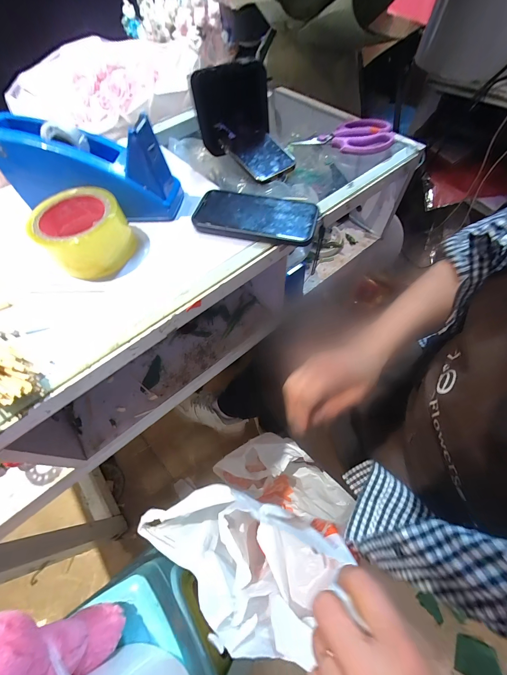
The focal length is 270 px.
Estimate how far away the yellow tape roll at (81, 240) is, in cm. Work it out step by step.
Edges: (43, 201), (116, 274)
True size parallel to the image plane ≈ 12.8 cm
Size in pixels = √((116 − 43)² + (274 − 201)²) = 103 px
Depth = focal length × true size ÷ size in pixels = 270 × 12.8 ÷ 103 = 33.6 cm
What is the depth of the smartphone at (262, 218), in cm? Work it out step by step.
Edges: (194, 210), (317, 226)
True size parallel to the image plane ≈ 16.4 cm
Size in pixels = √((317 − 194)² + (226 − 210)²) = 124 px
Depth = focal length × true size ÷ size in pixels = 270 × 16.4 ÷ 124 = 35.7 cm
